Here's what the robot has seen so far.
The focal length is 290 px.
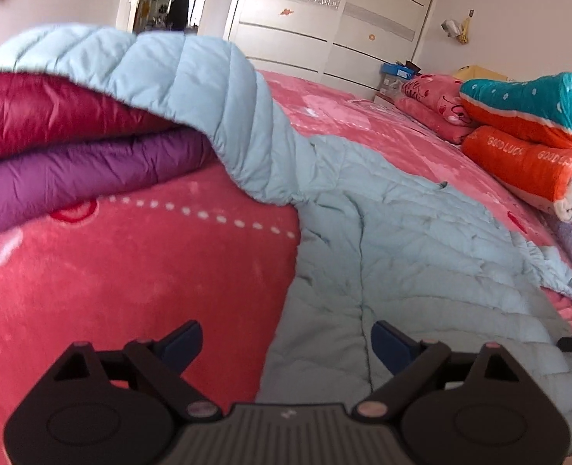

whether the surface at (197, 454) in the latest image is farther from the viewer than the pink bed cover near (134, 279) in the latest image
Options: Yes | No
No
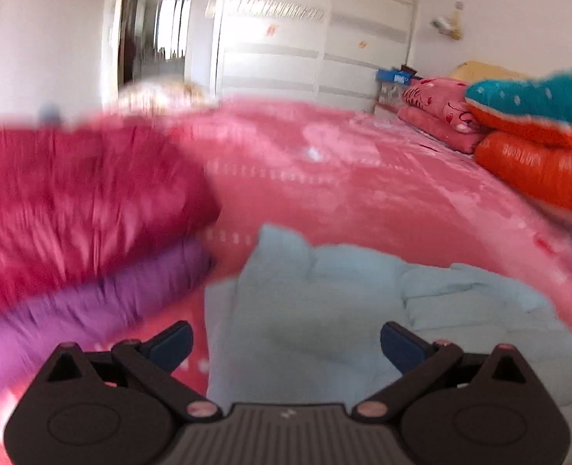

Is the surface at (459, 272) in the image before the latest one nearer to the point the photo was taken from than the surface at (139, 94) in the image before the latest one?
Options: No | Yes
No
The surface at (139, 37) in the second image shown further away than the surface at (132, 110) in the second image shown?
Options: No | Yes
Yes
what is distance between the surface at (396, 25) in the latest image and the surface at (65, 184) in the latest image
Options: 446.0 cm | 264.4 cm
264.4 cm
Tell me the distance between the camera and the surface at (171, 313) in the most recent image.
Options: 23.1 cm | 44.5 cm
23.1 cm
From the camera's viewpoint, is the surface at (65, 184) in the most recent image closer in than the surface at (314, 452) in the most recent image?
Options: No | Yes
No
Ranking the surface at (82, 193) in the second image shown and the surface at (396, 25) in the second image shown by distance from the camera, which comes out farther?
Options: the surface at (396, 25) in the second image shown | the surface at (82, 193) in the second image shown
the surface at (396, 25) in the second image shown
